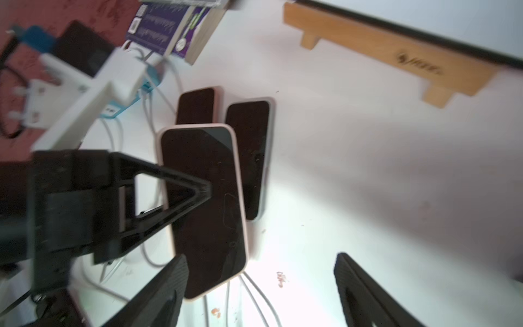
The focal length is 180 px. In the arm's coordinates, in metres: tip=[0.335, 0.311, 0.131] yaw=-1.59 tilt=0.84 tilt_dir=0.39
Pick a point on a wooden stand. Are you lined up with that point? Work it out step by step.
Wooden stand: pixel (456, 73)
Spot straight below the gripper: (303, 242)
Error right in the picture ≈ 0.127 m
Error up in the picture ≈ 0.116 m
Picture right, in the arm's axes = (cos(yaw), sin(yaw)) = (cos(-1.59), sin(-1.59)) = (-0.019, -1.000)
Picture up, in the arm's axes = (-sin(yaw), cos(yaw)) = (1.000, -0.019)
Move = error right × picture right + error up × picture up = 0.127 × (-0.019, -1.000) + 0.116 × (1.000, -0.019) = (0.114, -0.129) m
New position = tip + move = (0.335, 0.311) + (0.114, -0.129) = (0.449, 0.182) m
Distance to move = √(0.114² + (-0.129)²) = 0.172 m
Lined up (within 0.02 m)? 0.172 ≥ 0.02, so no
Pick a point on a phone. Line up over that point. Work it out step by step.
Phone: pixel (197, 149)
Spot straight below the gripper: (303, 242)
Error right in the picture ≈ -0.083 m
Error up in the picture ≈ 0.082 m
Picture right, in the arm's axes = (cos(yaw), sin(yaw)) = (cos(-1.59), sin(-1.59)) = (-0.019, -1.000)
Picture up, in the arm's axes = (-sin(yaw), cos(yaw)) = (1.000, -0.019)
Move = error right × picture right + error up × picture up = -0.083 × (-0.019, -1.000) + 0.082 × (1.000, -0.019) = (0.084, 0.081) m
New position = tip + move = (0.335, 0.311) + (0.084, 0.081) = (0.419, 0.392) m
Distance to move = √(0.084² + 0.081²) = 0.117 m
Lined up before the move (within 0.02 m)? 0.117 ≥ 0.02, so no
